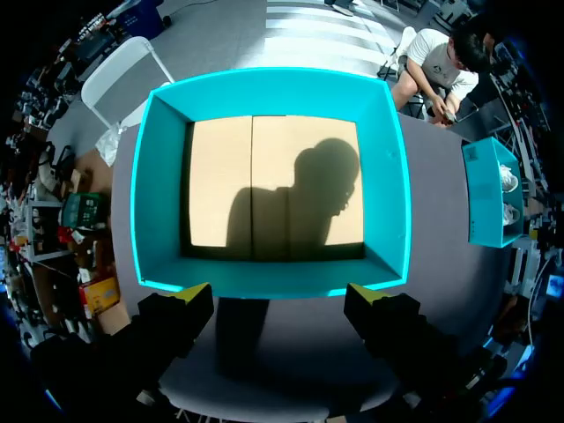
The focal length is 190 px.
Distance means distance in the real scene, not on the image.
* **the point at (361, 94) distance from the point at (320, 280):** 29cm
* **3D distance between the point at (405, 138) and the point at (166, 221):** 53cm
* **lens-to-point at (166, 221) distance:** 28cm
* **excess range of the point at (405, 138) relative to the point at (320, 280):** 10cm
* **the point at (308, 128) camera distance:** 33cm
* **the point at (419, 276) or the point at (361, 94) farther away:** The point at (419, 276)
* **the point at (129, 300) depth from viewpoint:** 34cm
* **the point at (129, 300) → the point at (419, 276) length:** 74cm
